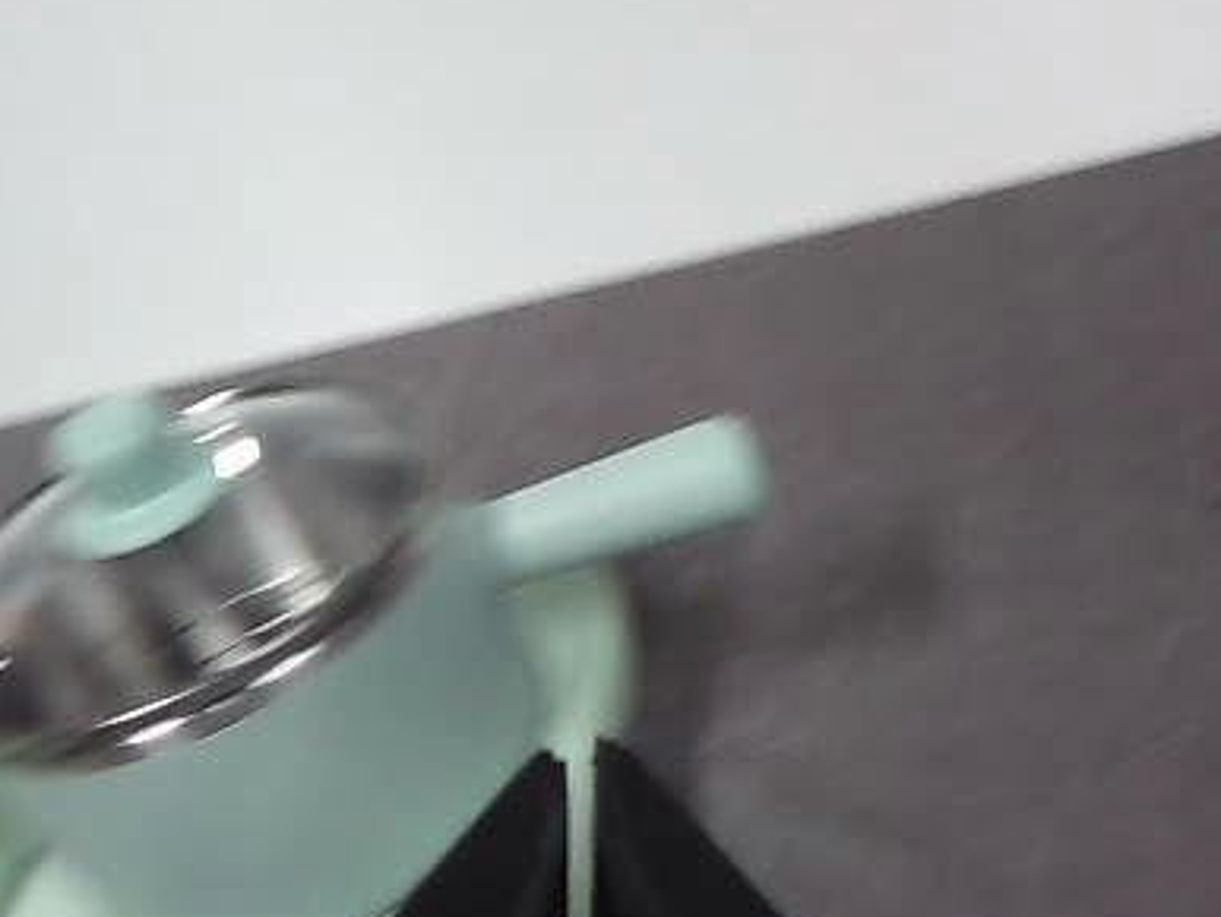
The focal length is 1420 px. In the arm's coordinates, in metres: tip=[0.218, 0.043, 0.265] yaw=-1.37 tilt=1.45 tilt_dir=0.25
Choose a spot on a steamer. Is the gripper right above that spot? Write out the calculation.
Steamer: at (279, 763)
Where the gripper would land: below the image
Error right in the image ≈ -0.123 m
Error up in the image ≈ 0.177 m
Image right, in the arm's axes = (cos(yaw), sin(yaw)) = (cos(-1.37), sin(-1.37)) = (0.199, -0.980)
Image up, in the arm's axes = (-sin(yaw), cos(yaw)) = (0.980, 0.199)
Move = error right × image right + error up × image up = -0.123 × (0.199, -0.980) + 0.177 × (0.980, 0.199) = (0.149, 0.156) m
Goal = tip + move = (0.218, 0.043) + (0.149, 0.156) = (0.367, 0.199) m
Distance to move = √(0.149² + 0.156²) = 0.216 m
Lined up (within 0.02 m)? 0.216 ≥ 0.02, so no
